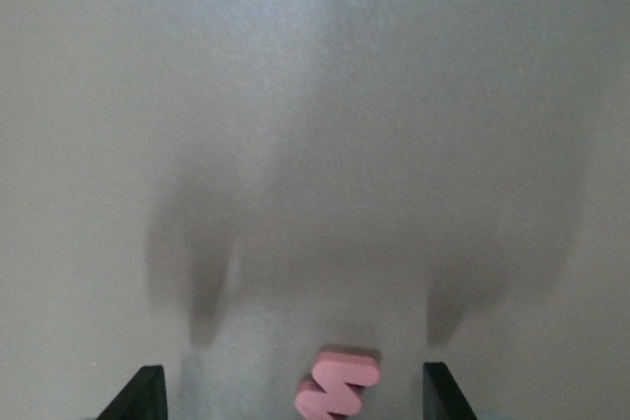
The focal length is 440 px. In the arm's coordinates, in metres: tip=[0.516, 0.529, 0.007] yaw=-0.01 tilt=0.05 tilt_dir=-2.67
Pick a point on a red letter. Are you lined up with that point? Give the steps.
Red letter: pixel (340, 394)
Going straight down, the gripper lands at: (298, 355)
Error right in the image: about 0.017 m
Error up in the image: about -0.012 m
Image right, in the arm's axes = (cos(yaw), sin(yaw)) = (cos(-0.01), sin(-0.01)) = (1.000, -0.010)
Image up, in the arm's axes = (-sin(yaw), cos(yaw)) = (0.010, 1.000)
Move = error right * image right + error up * image up = 0.017 * (1.000, -0.010) + (-0.012) * (0.010, 1.000) = (0.017, -0.012) m
Goal = tip + move = (0.516, 0.529) + (0.017, -0.012) = (0.533, 0.517) m
Length of the move = sqrt(0.017^2 + (-0.012)^2) = 0.021 m
Lined up (within 0.02 m)? 0.021 >= 0.02, so no
